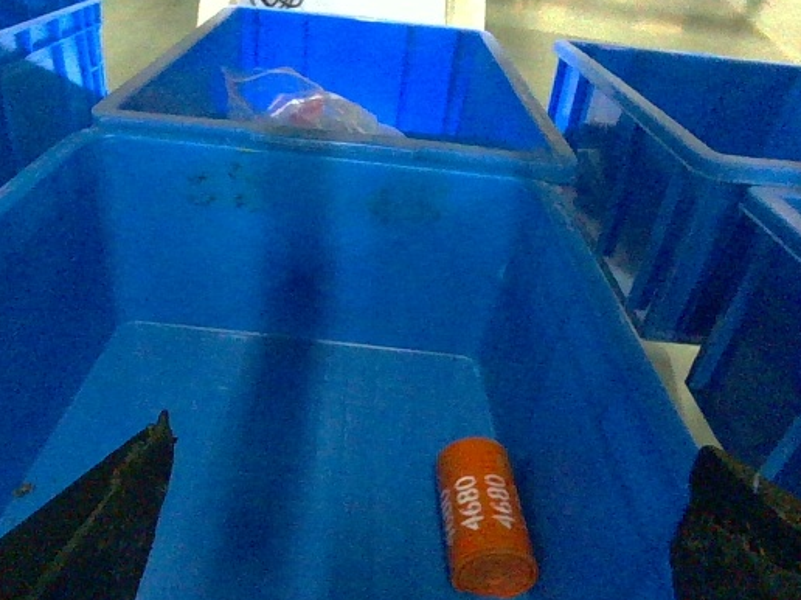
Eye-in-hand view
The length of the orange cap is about 88 millimetres.
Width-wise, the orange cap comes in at 41 millimetres.
